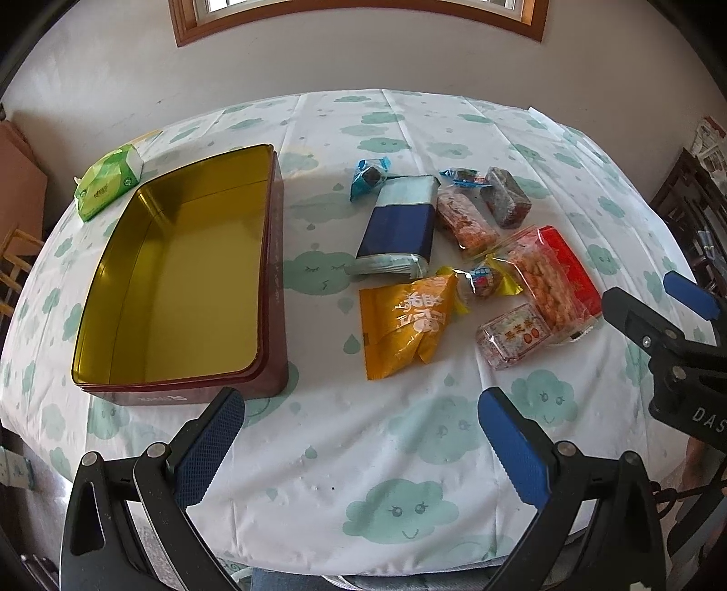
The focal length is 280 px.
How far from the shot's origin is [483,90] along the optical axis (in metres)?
0.863

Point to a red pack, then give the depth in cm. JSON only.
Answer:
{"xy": [573, 268], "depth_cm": 20.7}

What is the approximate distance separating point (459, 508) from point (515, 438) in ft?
0.336

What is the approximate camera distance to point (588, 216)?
268 mm

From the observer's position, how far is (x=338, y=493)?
0.142 meters

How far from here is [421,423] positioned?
16.3 centimetres

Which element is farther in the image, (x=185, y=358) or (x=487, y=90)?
(x=487, y=90)

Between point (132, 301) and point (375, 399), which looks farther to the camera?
point (132, 301)

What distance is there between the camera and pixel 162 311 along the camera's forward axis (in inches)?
8.08

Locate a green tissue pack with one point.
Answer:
[109,180]

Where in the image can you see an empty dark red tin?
(273, 291)

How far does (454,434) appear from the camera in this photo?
159 mm

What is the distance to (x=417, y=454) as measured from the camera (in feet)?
0.504

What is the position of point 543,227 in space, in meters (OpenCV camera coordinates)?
(0.189, -0.085, 0.238)

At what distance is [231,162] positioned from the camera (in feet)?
0.804

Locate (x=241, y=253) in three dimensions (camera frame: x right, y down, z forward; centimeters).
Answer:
(-10.9, -5.0, 23.3)

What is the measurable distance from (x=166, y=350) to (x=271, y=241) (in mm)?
126

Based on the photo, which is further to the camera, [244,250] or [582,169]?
[582,169]

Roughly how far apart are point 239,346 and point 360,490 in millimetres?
130

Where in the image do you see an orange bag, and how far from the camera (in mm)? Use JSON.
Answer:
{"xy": [405, 328], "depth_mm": 168}

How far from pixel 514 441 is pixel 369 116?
461mm
